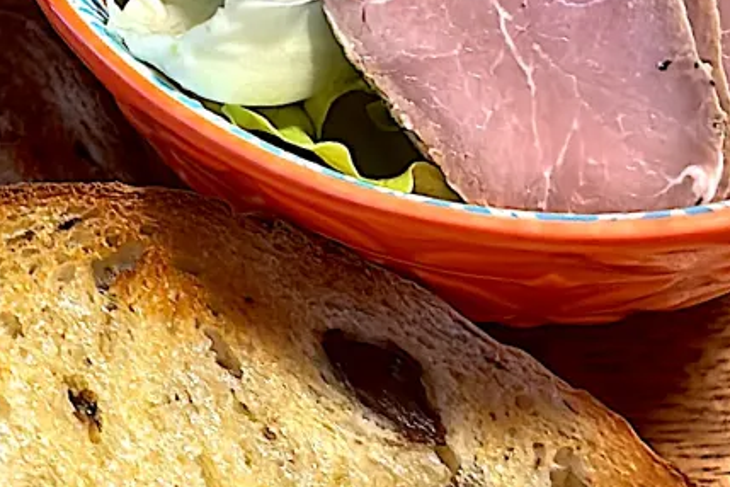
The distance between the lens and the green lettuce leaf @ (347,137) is thirty-four centimetres.
